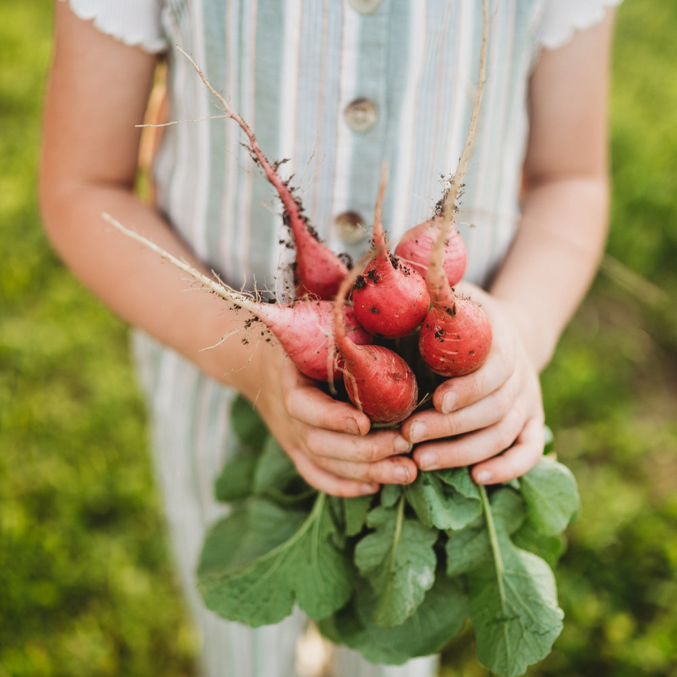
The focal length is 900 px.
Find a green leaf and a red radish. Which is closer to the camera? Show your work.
Green leaf: pixel (273, 564), depth ≈ 52.0 cm
Red radish: pixel (281, 319), depth ≈ 43.7 cm
Depths: 43.7 < 52.0
Answer: red radish
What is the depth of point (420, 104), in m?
0.480
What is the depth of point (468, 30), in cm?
46.7
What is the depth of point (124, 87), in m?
0.489
